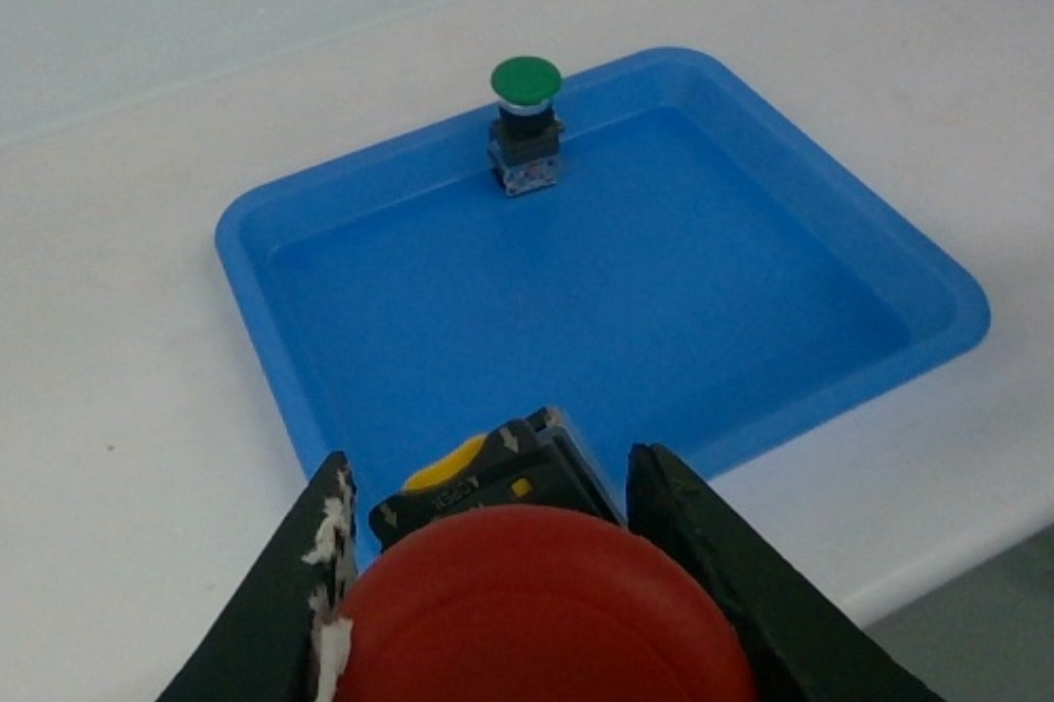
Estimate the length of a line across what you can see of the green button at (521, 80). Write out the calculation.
Actual span ≈ 3.8 cm
Edge pixels: (492, 80), (561, 80)
Span in the image = 561 - 492 = 69 px
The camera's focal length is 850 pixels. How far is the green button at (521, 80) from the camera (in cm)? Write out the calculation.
Depth = focal length * actual span / span in the image = 850 * 3.8 / 69 = 46.8 cm
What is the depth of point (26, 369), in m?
0.462
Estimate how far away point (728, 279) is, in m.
0.460
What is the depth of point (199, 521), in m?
0.397
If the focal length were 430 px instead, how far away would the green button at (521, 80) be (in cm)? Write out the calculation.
Depth = focal length * actual span / span in the image = 430 * 3.8 / 69 = 23.7 cm
